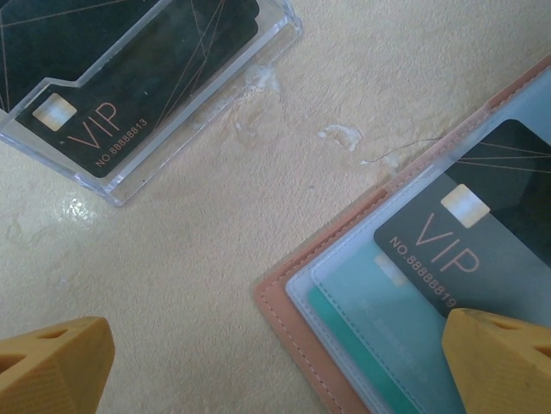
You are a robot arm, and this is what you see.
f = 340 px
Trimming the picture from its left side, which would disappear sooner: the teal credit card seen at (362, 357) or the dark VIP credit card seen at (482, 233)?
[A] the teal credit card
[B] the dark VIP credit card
A
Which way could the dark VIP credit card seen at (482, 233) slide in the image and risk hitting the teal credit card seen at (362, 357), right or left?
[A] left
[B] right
A
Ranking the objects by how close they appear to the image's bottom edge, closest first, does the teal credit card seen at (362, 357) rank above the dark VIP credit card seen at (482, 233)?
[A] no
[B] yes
B
